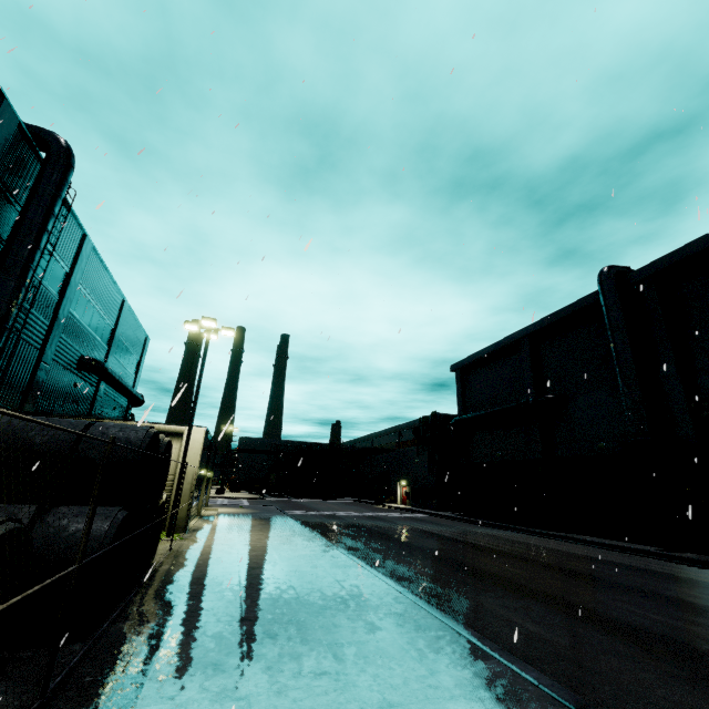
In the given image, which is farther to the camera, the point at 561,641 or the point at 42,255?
the point at 42,255

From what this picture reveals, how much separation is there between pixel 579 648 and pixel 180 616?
24.8 ft

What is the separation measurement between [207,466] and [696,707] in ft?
83.7

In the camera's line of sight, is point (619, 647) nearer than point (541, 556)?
Yes

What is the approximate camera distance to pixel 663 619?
8523 millimetres

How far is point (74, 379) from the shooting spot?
21469mm

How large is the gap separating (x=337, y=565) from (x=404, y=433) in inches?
1579

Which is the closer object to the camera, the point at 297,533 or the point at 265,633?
the point at 265,633

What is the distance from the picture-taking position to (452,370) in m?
40.1

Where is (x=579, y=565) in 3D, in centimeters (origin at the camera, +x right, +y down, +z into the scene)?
(925, 866, 1454)

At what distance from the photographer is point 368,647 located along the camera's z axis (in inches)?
226

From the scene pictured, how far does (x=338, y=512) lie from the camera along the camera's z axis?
35094mm

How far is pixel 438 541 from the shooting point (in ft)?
63.4

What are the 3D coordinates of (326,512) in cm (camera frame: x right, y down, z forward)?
(-274, 1534, 3444)

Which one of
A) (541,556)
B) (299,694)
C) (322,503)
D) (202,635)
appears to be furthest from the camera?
(322,503)

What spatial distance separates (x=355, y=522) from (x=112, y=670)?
77.2ft

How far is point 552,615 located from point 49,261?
2329 cm

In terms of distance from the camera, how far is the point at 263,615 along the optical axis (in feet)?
22.6

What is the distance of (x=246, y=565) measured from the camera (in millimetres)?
10758

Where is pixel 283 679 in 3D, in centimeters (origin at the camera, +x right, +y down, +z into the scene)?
(-95, 431, 470)

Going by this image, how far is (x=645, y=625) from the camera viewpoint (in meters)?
8.09

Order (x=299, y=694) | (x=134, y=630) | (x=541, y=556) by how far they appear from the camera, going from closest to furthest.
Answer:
(x=299, y=694) < (x=134, y=630) < (x=541, y=556)

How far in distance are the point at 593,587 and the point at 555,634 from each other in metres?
5.31
